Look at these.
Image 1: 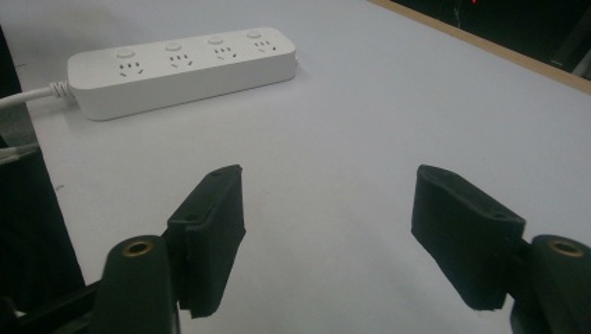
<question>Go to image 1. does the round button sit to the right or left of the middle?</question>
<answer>left</answer>
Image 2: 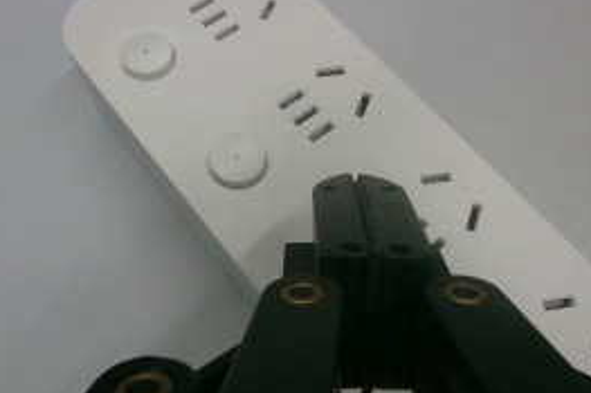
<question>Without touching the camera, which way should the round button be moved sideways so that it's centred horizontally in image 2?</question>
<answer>right</answer>
